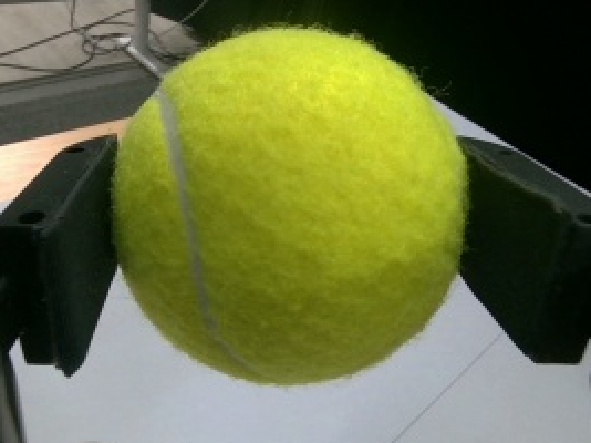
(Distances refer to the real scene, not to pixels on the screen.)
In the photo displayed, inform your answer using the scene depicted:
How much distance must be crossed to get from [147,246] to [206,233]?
0.011 metres

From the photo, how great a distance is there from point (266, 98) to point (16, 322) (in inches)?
2.11

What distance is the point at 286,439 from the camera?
277 millimetres

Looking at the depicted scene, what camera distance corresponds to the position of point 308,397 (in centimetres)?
30.0

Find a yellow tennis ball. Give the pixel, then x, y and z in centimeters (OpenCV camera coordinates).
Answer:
(286, 202), at (-0.1, -0.2, 6.1)

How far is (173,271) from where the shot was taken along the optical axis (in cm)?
6.7

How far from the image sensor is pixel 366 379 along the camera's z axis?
322 mm

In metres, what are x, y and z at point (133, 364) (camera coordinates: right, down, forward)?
(-0.098, 0.086, 0.285)

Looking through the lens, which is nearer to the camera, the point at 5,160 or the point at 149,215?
the point at 149,215

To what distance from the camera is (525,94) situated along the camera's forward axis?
3.670ft

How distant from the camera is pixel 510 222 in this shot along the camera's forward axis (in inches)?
3.53

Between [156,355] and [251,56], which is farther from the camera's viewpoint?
[156,355]

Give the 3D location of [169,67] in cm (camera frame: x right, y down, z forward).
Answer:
(-54.6, -66.5, 201.8)

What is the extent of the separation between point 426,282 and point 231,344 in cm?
3.0

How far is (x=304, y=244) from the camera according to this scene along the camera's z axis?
62 millimetres

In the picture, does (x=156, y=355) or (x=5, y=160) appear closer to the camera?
(x=156, y=355)

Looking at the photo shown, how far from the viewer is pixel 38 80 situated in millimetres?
1735

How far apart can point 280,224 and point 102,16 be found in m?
2.658
